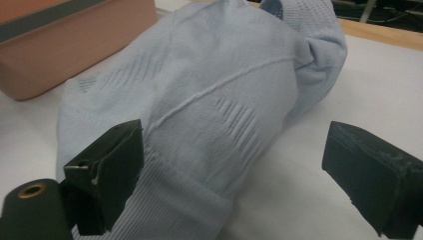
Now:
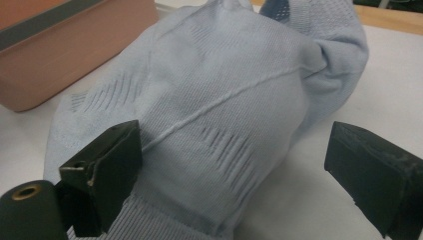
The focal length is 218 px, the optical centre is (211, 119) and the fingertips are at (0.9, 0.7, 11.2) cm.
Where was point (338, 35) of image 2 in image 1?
[323, 35]
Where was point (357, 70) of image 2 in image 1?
[338, 64]
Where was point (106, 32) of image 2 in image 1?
[109, 29]
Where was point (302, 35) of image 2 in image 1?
[296, 31]
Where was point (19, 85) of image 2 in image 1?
[24, 73]
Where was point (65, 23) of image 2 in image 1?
[73, 17]
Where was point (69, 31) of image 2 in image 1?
[76, 25]
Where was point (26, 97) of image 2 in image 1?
[29, 86]
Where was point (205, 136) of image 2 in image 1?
[220, 106]
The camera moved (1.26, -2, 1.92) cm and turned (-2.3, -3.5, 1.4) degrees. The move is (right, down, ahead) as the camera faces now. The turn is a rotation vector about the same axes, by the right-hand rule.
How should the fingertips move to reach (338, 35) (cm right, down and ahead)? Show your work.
Same point in image 1: (323, 35)
Lens distortion: small
Corrected for the turn = (323, 35) rotated by (2.3, 3.5, -1.4) degrees = (340, 19)
Disparity in y = 19 - 35 = -16 px
Pixels from centre = 19 - 119 = -100 px
Depth = (focal length · move down - pixels from centre · move ahead) / disparity = (218 · (-2) - (-100) · 1.92) / (-16) = (-436 - (-192)) / (-16) = -244 / (-16) = 15.2 cm
Right of the camera ≈ 9.0 cm
Down from the camera ≈ -5.9 cm
From the fingertips = (right, down, depth) - fingertips = (9.0, -5.9, 15.2) - (0.9, 0.7, 11.2) = (8.1, -6.6, 4.0) cm
Between the fingers? no
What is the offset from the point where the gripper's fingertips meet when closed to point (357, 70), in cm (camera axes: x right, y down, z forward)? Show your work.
Same point in image 1: (338, 64)
Lens distortion: small
Corrected for the turn = (338, 64) rotated by (2.3, 3.5, -1.4) degrees = (357, 49)
Disparity in y = 49 - 70 = -21 px
Pixels from centre = 49 - 119 = -70 px
Depth = (focal length · move down - pixels from centre · move ahead) / disparity = (218 · (-2) - (-70) · 1.92) / (-21) = (-436 - (-134.4)) / (-21) = -301.6 / (-21) = 14.4 cm
Right of the camera ≈ 9.8 cm
Down from the camera ≈ -3.3 cm
From the fingertips = (right, down, depth) - fingertips = (9.8, -3.3, 14.4) - (0.9, 0.7, 11.2) = (8.9, -4.0, 3.2) cm
Between the fingers? no
